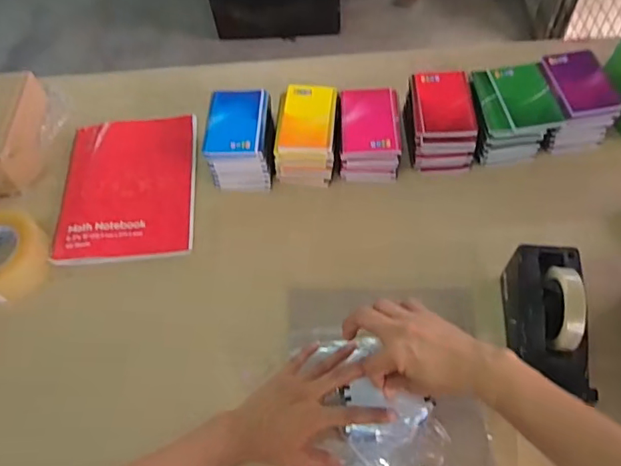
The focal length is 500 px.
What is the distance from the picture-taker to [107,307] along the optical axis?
0.75 m

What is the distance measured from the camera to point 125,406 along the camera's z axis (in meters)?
0.70

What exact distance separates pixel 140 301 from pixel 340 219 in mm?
346

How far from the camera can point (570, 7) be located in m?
2.22

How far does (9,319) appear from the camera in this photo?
2.469 ft

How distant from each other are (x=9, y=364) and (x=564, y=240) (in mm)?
848

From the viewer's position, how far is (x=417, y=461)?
2.001ft

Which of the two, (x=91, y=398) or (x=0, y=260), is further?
(x=0, y=260)

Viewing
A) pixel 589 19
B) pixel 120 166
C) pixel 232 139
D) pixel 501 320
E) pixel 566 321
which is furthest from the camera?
pixel 589 19

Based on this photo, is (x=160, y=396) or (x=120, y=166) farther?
(x=120, y=166)

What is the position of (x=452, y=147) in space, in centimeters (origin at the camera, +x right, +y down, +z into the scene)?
(22.8, -13.7, 80.5)

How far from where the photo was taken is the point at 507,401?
1.387 feet

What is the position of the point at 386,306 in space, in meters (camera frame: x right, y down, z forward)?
(0.076, 0.073, 0.497)

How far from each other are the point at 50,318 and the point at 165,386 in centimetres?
20.7

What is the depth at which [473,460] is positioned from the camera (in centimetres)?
61.5

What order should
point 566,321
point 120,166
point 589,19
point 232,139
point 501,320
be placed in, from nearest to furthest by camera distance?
point 566,321 < point 501,320 < point 232,139 < point 120,166 < point 589,19

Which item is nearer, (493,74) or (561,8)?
(493,74)

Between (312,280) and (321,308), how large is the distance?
81mm

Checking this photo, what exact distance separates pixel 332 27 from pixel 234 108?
2.04m

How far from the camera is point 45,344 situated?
28.82 inches

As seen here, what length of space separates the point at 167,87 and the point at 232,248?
0.47m

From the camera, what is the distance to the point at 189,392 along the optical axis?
0.72 metres

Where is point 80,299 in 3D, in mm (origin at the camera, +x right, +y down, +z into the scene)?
(-350, 101, 761)
